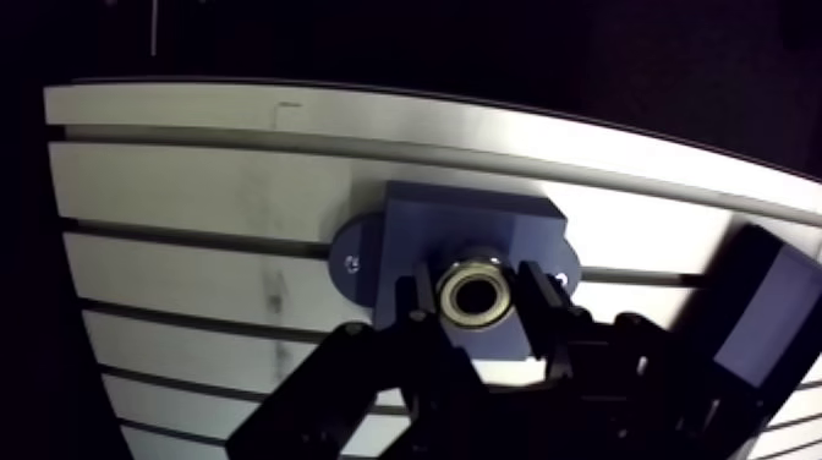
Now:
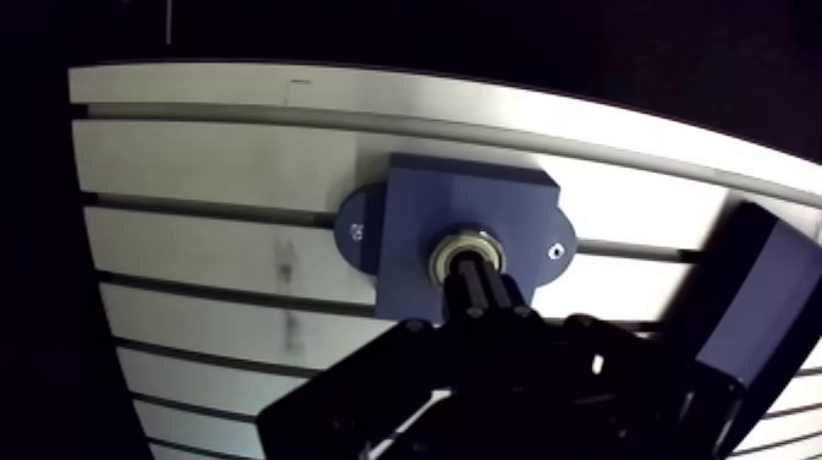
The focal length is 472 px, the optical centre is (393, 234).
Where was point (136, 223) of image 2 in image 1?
[118, 250]
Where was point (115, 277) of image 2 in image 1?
[98, 304]
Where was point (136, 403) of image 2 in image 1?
[124, 428]
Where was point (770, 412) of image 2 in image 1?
[771, 425]
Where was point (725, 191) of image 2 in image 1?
[729, 214]
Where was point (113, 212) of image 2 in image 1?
[94, 239]
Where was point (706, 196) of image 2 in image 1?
[710, 219]
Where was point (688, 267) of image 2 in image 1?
[689, 291]
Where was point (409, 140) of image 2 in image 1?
[406, 166]
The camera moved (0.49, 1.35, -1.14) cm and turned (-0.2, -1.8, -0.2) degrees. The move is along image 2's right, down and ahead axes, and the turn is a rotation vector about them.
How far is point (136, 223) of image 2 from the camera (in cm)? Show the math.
Same point in image 1: (118, 250)
Lens distortion: too large to triangulate
Depth by eye ≈ 22.9 cm
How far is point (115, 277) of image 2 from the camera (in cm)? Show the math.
Same point in image 1: (98, 304)
Lens distortion: too large to triangulate
Depth by eye ≈ 25.0 cm
